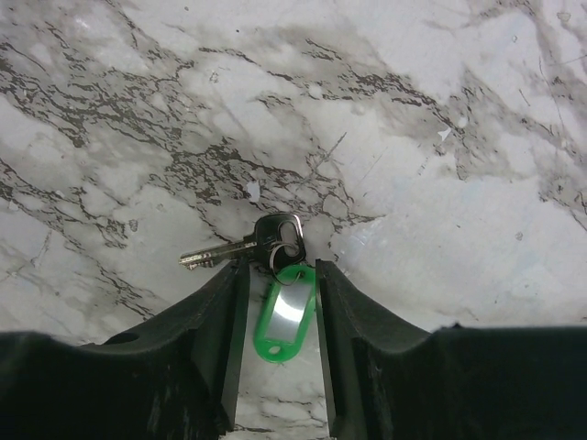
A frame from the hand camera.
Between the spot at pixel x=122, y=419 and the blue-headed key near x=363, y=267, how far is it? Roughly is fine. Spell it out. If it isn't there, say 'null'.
null
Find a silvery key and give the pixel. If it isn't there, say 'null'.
x=225, y=249
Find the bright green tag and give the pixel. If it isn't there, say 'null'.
x=286, y=316
